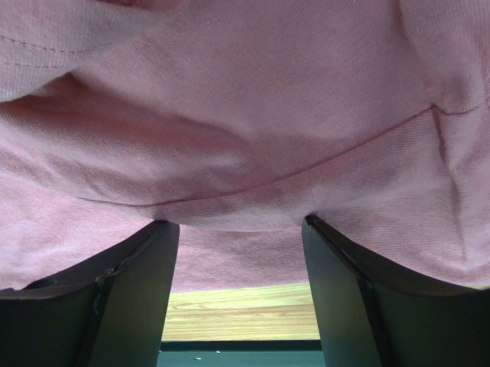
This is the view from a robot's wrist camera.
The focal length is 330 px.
[request] Quick one: fingertip distance to the cloth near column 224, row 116 (inches)? Number only.
[reply] 2.2
